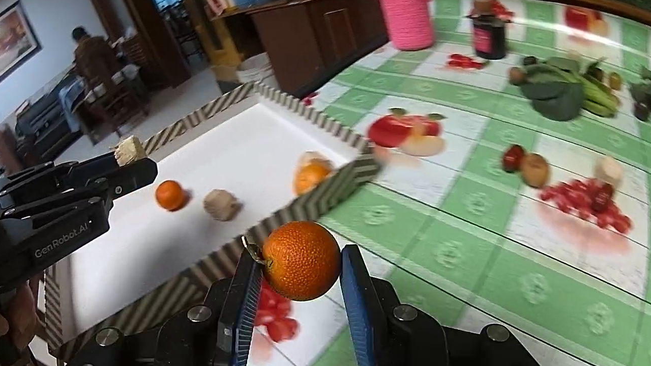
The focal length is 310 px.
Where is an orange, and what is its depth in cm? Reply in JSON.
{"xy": [302, 255], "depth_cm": 10.9}
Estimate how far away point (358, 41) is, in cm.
144.7
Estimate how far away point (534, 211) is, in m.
0.187
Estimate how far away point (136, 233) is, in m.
0.295
